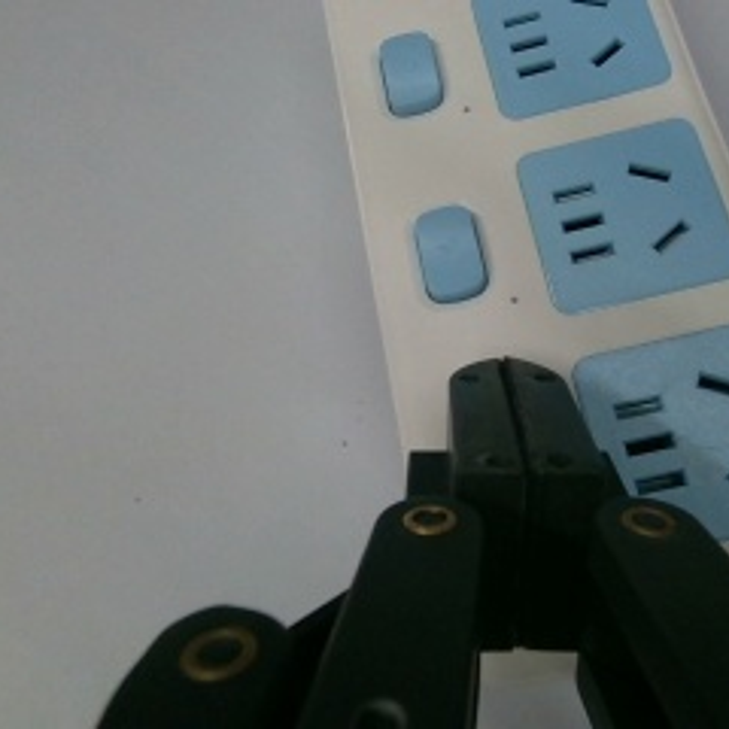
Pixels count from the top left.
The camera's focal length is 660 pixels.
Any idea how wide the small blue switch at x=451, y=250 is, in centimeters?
~1.1 centimetres

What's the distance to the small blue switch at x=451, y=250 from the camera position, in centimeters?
~12.1 centimetres

